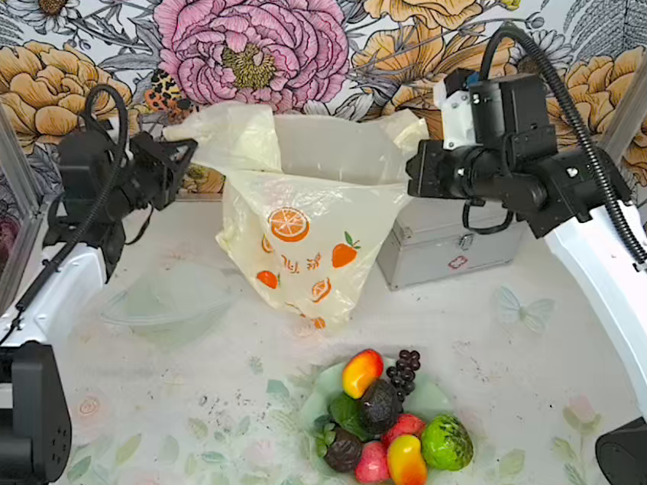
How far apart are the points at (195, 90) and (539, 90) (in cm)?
70.1
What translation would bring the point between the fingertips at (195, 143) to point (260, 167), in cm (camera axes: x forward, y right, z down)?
-1.2, 9.7, 3.8
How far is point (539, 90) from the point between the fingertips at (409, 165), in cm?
24.0
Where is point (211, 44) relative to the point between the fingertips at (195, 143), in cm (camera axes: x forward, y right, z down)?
16.4, 0.4, -20.4
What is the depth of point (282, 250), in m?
0.828
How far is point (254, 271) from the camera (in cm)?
90.4
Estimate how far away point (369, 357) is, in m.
0.894
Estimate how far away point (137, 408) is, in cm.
93.5
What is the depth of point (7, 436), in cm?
48.9
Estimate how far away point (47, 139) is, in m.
1.178
